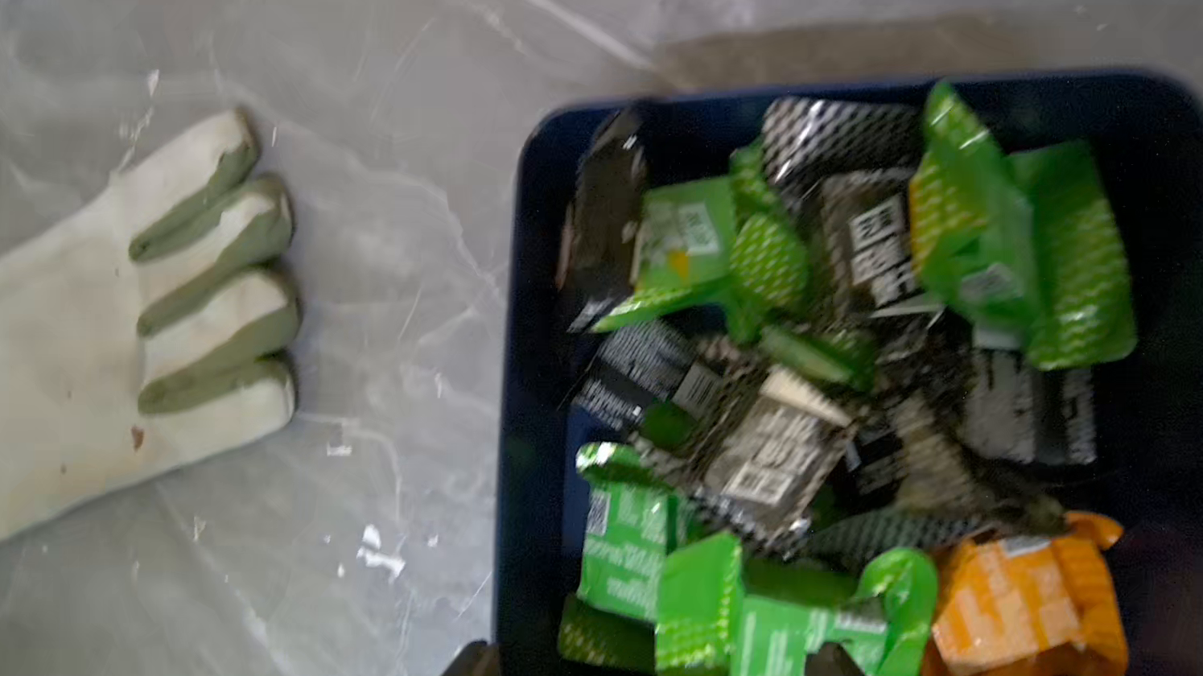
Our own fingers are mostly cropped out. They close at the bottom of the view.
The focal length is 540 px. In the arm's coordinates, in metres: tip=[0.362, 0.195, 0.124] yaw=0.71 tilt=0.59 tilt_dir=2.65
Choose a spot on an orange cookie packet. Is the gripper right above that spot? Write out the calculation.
Orange cookie packet: at (1026, 622)
Where the gripper would land: (695, 556)
Error right in the image ≈ 0.099 m
Error up in the image ≈ -0.019 m
Image right, in the arm's axes = (cos(yaw), sin(yaw)) = (cos(0.71), sin(0.71)) = (0.758, 0.652)
Image up, in the arm's axes = (-sin(yaw), cos(yaw)) = (-0.652, 0.758)
Move = error right × image right + error up × image up = 0.099 × (0.758, 0.652) + (-0.019) × (-0.652, 0.758) = (0.087, 0.050) m
Target = tip + move = (0.362, 0.195) + (0.087, 0.050) = (0.449, 0.245) m
Length of the move = √(0.087² + 0.050²) = 0.100 m
Lined up (within 0.02 m)? 0.100 ≥ 0.02, so no
